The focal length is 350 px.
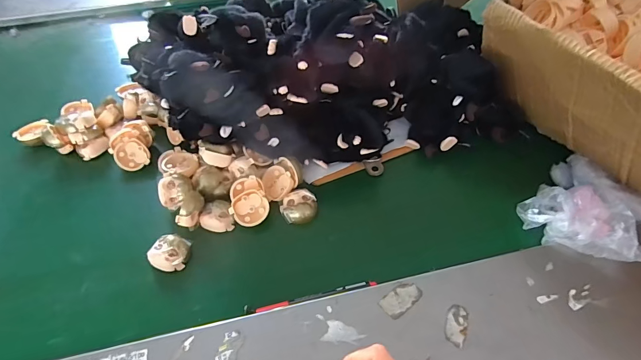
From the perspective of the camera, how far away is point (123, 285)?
0.43 m

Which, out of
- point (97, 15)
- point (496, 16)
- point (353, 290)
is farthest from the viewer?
point (97, 15)

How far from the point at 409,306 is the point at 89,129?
0.53 metres

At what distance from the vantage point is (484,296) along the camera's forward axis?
392 mm

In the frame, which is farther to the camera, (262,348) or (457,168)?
(457,168)

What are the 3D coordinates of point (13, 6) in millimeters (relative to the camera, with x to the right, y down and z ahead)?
(-749, -424, 861)

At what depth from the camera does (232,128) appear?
481 millimetres

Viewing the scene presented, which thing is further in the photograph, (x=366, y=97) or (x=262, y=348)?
(x=366, y=97)

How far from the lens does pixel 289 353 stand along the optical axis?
1.183ft

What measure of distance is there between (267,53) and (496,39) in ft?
1.08

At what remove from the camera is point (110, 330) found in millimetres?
399

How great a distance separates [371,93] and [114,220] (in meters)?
0.42

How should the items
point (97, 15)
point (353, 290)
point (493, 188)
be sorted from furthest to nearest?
point (97, 15), point (493, 188), point (353, 290)

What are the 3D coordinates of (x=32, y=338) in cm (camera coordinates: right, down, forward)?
(-31.9, 17.6, 39.2)

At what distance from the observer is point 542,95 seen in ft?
1.62

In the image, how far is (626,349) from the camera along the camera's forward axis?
362 millimetres

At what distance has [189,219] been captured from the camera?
1.523 ft

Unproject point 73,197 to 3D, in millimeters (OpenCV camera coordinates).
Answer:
(-367, 26, 525)

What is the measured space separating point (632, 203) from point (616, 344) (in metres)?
0.19

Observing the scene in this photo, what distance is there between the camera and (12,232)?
1.591 feet

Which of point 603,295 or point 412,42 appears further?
point 412,42

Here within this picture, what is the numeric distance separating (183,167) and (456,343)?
413 millimetres

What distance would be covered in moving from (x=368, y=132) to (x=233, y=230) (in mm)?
229
